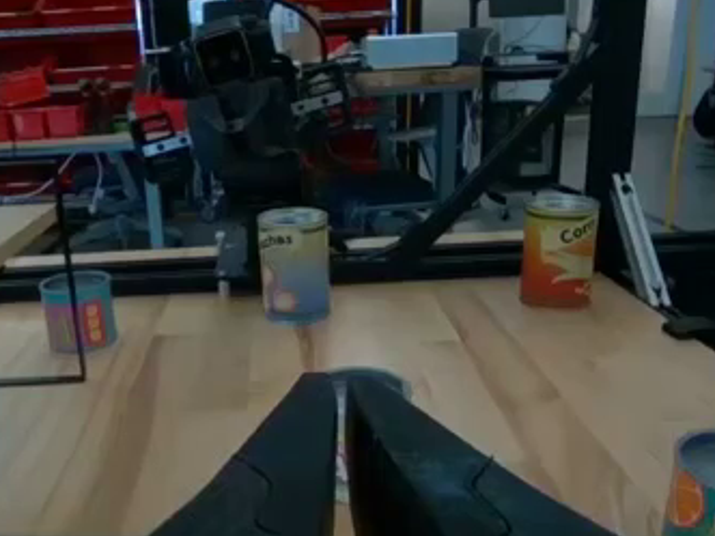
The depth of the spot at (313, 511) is 63 mm.
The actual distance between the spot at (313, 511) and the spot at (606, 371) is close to 542 mm.
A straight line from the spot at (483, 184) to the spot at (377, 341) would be 237 mm long.
